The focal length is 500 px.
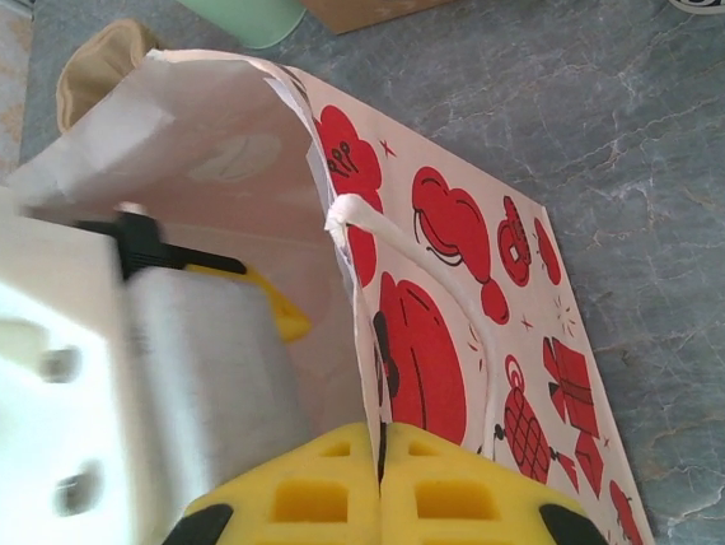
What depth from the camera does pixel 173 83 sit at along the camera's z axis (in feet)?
0.359

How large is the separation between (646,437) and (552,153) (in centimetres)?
18.2

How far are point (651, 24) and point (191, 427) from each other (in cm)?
34.9

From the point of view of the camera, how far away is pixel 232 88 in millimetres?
113

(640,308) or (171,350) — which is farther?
(640,308)

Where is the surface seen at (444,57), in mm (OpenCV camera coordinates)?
(62, -162, 368)

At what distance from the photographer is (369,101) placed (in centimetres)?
40.0

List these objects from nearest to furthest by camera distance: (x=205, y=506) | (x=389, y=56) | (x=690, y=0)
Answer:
1. (x=205, y=506)
2. (x=690, y=0)
3. (x=389, y=56)

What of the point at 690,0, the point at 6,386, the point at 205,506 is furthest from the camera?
the point at 690,0

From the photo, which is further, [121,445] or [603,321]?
[603,321]

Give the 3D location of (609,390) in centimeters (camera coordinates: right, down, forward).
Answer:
(14.8, 7.0, 29.1)

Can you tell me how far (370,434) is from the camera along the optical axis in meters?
0.080

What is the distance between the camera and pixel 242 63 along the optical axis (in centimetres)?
10.5

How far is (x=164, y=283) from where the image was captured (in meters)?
0.082

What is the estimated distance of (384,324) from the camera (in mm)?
103

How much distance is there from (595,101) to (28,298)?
326 millimetres

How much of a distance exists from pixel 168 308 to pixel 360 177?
56mm

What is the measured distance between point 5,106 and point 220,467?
2.920ft

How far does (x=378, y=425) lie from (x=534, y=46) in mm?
329

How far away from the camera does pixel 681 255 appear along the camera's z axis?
278 mm

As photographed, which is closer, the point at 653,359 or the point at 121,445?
the point at 121,445

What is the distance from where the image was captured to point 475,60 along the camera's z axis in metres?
0.354

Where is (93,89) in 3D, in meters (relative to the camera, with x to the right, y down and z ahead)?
(-0.247, -0.168, 0.460)
